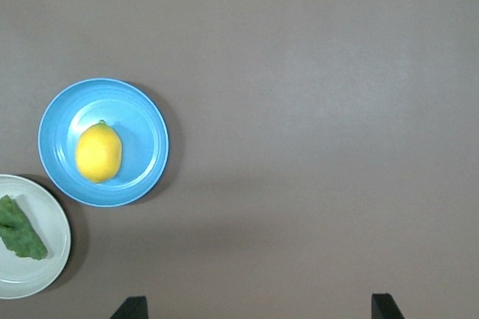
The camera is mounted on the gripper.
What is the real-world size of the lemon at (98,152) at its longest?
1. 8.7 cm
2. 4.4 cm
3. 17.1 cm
1.
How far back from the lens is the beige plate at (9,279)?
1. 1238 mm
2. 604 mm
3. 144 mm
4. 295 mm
2.
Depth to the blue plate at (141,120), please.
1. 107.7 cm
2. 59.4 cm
2.
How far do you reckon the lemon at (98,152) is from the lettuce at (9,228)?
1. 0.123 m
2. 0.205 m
2.
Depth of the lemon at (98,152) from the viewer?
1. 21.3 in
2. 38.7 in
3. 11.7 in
1.
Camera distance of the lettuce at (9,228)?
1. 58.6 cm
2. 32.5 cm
1.
